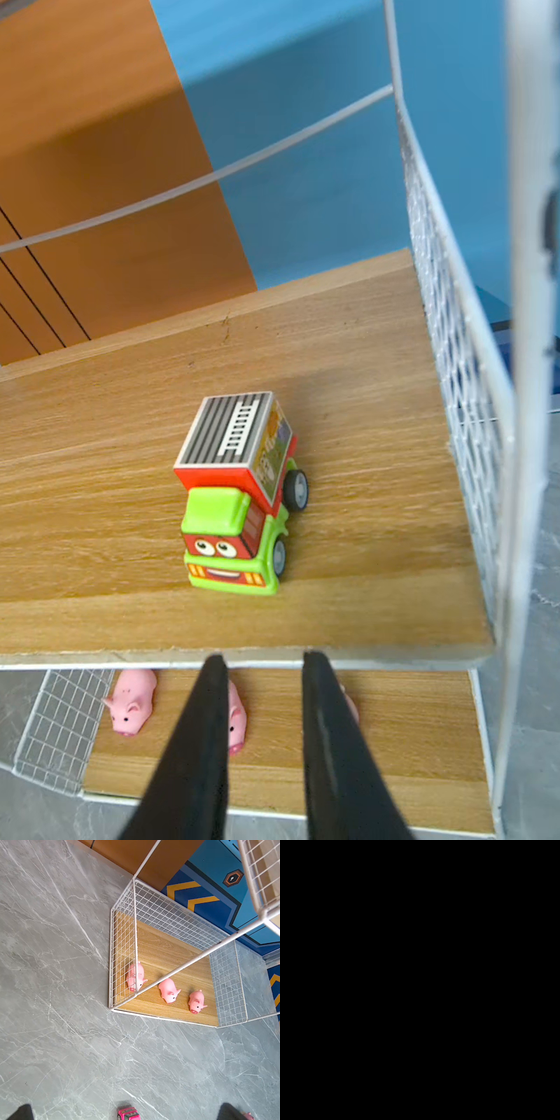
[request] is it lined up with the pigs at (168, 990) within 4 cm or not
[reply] No.
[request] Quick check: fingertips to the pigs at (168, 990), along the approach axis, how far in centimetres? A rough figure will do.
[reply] About 28 cm along the axis.
